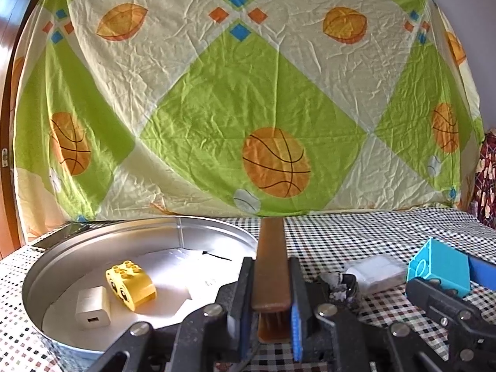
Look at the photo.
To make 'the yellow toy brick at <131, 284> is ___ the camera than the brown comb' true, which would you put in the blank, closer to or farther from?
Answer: Farther from
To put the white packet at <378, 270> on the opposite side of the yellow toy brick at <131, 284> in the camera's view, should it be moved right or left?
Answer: Left
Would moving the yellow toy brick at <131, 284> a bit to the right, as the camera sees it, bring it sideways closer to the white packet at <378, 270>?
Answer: Yes
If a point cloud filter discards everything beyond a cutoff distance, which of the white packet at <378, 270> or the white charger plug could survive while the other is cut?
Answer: The white charger plug
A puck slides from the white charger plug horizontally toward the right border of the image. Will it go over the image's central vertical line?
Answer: Yes
